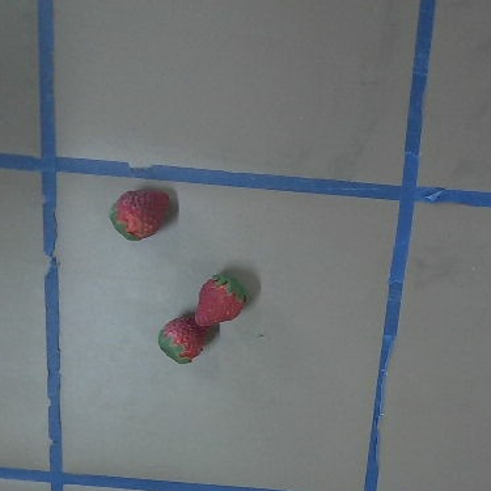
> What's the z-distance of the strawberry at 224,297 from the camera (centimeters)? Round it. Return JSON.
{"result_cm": 40}
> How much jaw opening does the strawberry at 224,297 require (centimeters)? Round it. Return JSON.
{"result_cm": 3}
